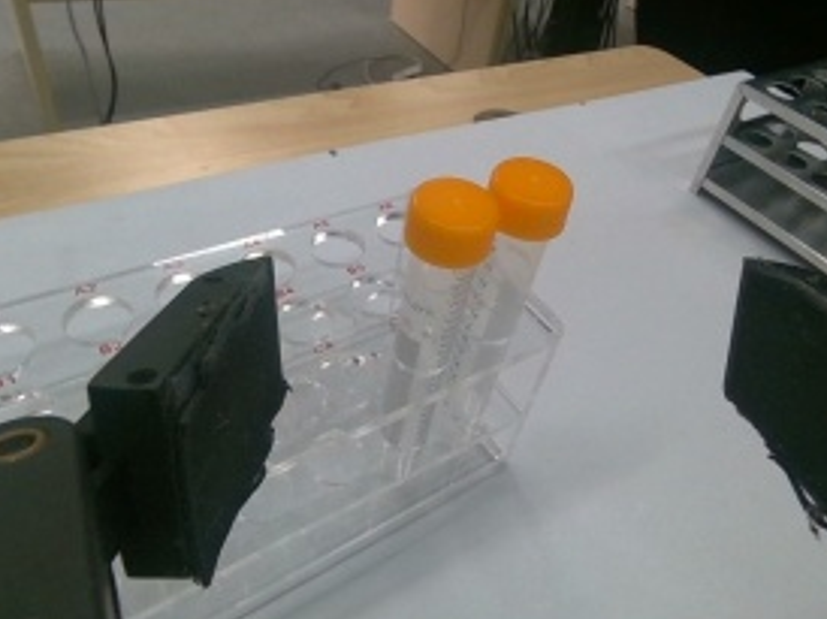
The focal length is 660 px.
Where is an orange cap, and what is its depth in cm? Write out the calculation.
Location: (454, 215)
Edges: (405, 223), (496, 223)
Apparent size = 496 - 405 = 91 px
Physical size ≈ 2.0 cm
Distance = focal length * physical size / apparent size = 660 * 2.0 / 91 = 14.5 cm
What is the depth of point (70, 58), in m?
1.729
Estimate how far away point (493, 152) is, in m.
0.404
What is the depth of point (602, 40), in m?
1.529
